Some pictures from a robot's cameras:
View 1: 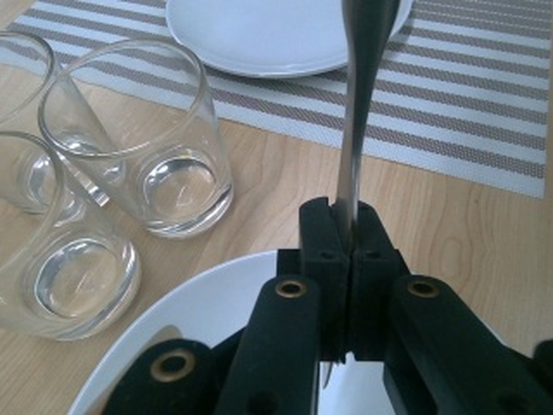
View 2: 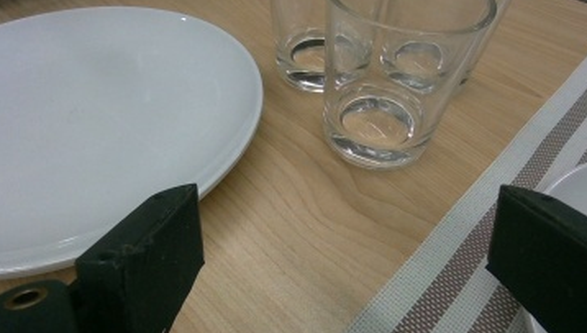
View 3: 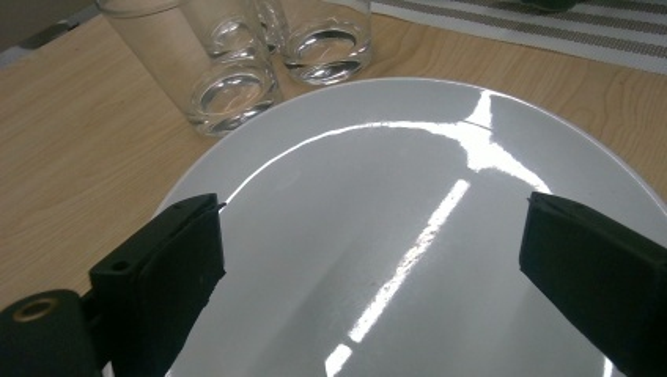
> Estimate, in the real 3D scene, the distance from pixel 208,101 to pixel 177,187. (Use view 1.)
1.8 inches
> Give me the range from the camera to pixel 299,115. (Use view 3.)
7.2 inches
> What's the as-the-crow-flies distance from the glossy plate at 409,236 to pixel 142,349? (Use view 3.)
4.4 inches
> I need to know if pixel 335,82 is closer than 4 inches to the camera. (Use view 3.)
no
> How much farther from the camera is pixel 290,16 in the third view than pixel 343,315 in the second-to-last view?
2.5 inches
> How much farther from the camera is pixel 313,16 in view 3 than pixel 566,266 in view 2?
5.9 inches
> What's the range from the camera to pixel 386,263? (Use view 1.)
3.0 inches
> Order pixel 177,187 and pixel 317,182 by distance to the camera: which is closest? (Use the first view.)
pixel 177,187
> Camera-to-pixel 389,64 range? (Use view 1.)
10.9 inches
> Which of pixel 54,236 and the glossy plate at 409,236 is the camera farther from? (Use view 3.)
pixel 54,236
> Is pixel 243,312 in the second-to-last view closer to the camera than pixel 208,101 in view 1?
yes
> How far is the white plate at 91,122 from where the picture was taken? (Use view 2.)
8.5 inches
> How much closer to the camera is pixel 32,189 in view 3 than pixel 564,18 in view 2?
3.9 inches
